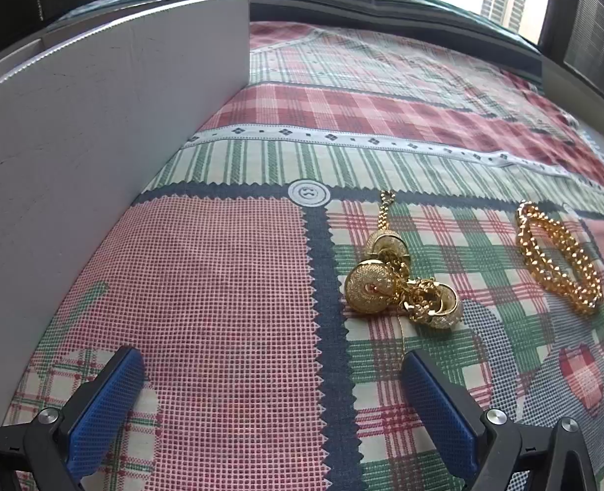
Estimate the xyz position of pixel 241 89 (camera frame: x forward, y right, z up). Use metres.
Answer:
(0.265, -0.055, 0.152)

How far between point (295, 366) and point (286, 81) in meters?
0.270

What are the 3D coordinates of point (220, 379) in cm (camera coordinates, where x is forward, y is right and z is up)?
(9.8, -2.9, -4.8)

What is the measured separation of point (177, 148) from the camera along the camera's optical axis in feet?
0.610

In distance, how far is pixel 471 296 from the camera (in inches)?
5.24

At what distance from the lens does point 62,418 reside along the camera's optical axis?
0.170 ft

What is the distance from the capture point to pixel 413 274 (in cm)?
13.9

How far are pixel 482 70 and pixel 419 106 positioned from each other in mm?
406

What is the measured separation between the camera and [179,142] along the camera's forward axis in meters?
0.187

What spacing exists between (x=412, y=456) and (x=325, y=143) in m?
0.188

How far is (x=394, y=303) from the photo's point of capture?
4.91 inches

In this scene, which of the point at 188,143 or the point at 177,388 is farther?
the point at 188,143

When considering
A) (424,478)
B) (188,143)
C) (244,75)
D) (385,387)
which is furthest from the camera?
(244,75)

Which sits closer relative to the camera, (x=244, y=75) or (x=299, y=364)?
(x=299, y=364)

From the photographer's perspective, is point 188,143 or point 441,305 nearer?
point 441,305

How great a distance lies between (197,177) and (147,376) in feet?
0.366

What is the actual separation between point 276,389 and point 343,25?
0.615 m

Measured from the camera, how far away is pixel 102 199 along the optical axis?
127mm

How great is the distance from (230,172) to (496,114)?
0.355m

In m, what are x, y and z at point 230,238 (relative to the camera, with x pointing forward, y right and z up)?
(0.141, -0.034, 0.003)

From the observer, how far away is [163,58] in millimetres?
137

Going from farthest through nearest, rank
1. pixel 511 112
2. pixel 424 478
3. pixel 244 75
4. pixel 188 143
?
1. pixel 511 112
2. pixel 244 75
3. pixel 188 143
4. pixel 424 478

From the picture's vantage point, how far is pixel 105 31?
88 mm
